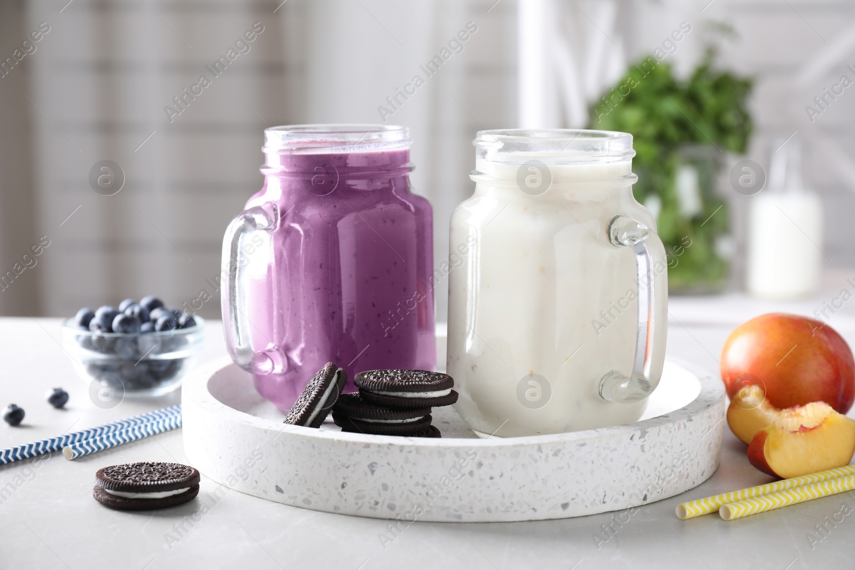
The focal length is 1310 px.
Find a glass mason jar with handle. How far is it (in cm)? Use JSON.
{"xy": [555, 286], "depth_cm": 56.7}
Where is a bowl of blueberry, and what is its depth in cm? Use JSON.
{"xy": [132, 346], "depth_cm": 72.5}
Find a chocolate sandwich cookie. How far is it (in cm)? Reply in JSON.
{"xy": [145, 485], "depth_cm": 55.6}
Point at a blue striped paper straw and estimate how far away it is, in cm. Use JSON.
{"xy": [121, 437], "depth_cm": 64.3}
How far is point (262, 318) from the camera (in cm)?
63.3
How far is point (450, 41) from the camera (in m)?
1.375
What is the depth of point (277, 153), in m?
0.632
